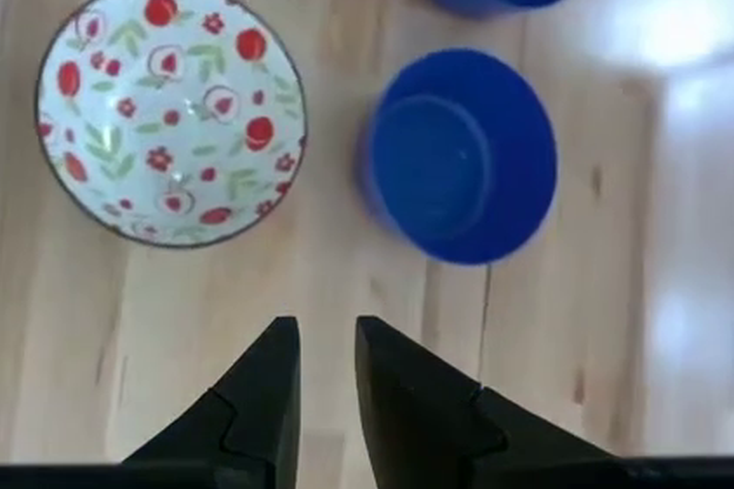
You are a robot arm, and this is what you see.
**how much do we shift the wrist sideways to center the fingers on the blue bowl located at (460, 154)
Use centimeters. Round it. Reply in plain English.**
I'd say 10 centimetres to the right.

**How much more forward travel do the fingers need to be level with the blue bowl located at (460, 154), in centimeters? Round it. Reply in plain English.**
About 26 centimetres.

